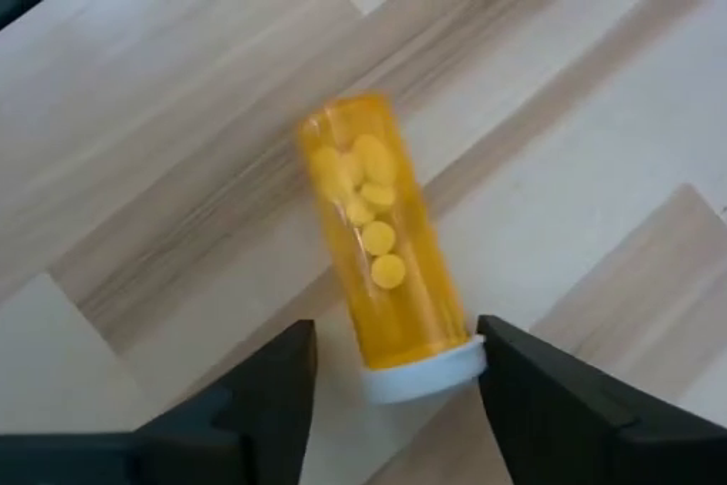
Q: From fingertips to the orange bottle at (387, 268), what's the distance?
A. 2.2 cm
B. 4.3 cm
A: A
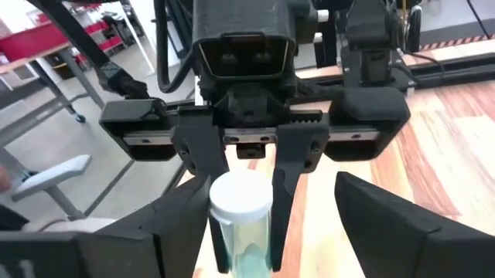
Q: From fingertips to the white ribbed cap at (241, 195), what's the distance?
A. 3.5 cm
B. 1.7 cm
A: B
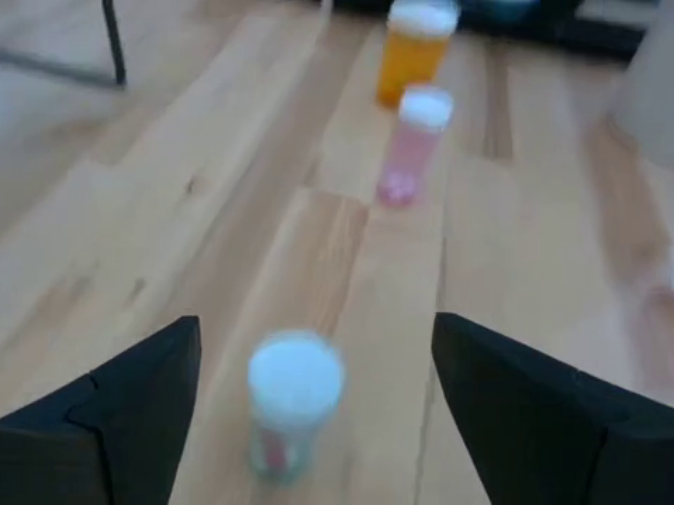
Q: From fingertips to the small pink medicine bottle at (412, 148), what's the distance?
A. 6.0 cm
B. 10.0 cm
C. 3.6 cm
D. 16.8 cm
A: D
